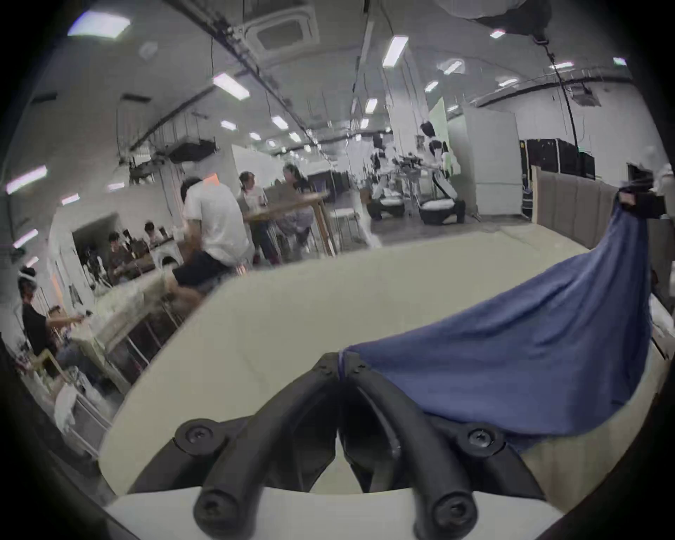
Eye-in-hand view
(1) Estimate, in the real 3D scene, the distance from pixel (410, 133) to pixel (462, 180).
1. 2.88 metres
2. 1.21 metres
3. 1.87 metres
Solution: 1
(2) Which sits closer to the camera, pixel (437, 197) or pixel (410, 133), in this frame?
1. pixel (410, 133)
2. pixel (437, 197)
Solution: 2
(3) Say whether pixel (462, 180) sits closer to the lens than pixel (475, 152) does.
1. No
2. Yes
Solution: 1
